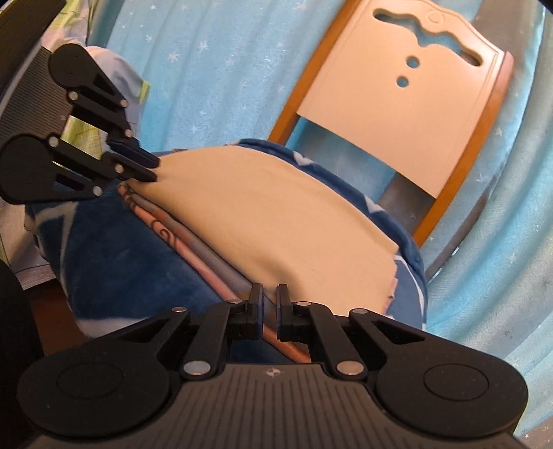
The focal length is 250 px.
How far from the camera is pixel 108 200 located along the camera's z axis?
0.229m

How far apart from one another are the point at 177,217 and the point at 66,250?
0.120 meters

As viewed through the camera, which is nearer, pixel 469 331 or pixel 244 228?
pixel 244 228

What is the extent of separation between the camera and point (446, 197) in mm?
429

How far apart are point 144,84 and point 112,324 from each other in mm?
620

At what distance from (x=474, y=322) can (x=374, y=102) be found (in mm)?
508

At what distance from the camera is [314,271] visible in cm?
21.4

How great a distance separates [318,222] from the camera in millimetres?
269

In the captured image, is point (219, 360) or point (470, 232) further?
point (470, 232)

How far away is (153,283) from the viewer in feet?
0.603

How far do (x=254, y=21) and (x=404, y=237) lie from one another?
0.562 metres

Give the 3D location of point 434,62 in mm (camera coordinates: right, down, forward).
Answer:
(345, -368, 382)

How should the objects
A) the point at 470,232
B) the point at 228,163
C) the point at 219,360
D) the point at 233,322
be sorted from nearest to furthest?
the point at 219,360 < the point at 233,322 < the point at 228,163 < the point at 470,232

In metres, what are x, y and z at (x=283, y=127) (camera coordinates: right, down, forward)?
(0.021, -0.240, 0.549)

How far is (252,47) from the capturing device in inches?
18.45

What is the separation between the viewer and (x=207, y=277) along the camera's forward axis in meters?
0.198

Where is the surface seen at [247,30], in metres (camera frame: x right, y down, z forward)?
(-0.059, -0.462, 0.450)

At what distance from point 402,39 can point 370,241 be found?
48.2cm

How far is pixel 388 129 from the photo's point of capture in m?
0.484

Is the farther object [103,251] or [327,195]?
[327,195]

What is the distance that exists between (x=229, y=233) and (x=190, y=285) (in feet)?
0.170

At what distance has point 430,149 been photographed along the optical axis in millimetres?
447

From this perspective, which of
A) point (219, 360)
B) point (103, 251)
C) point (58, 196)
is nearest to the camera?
point (219, 360)
